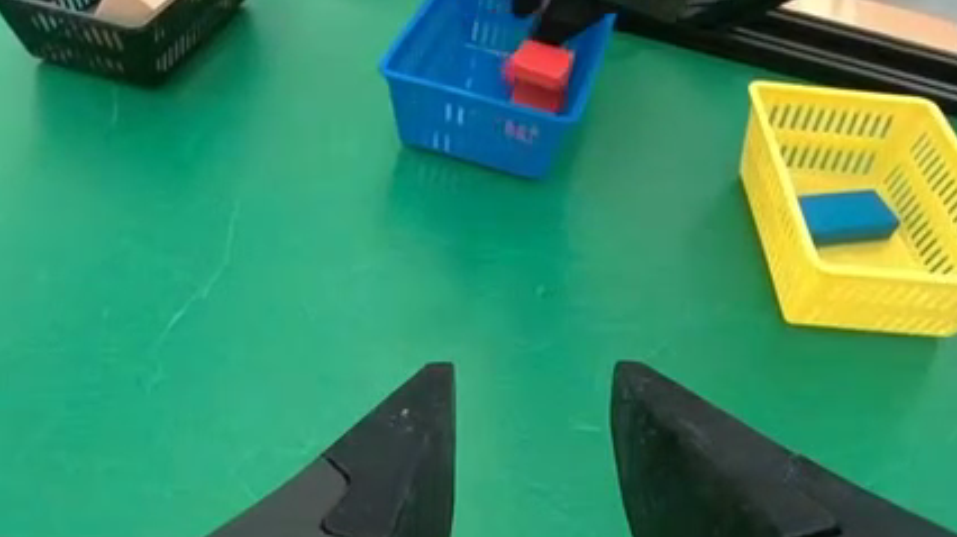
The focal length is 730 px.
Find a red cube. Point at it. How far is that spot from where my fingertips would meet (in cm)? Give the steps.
Where the fingertips would meet: pixel (534, 408), depth ~ 11.0 cm
Red cube: pixel (542, 73), depth ~ 40.0 cm
Forward = object depth - fingertip depth = 40.0 - 11.0 = 29.0 cm
Right of the fingertips ~ 3.2 cm
Down from the fingertips ~ -13.3 cm
Straight-line distance = sqrt(forward**2 + right**2 + down**2) = sqrt(29.0**2 + 3.2**2 + (-13.3)**2) = 32.1 cm
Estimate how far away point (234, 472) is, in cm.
29.7
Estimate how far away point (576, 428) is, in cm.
32.9
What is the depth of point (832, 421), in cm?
34.6
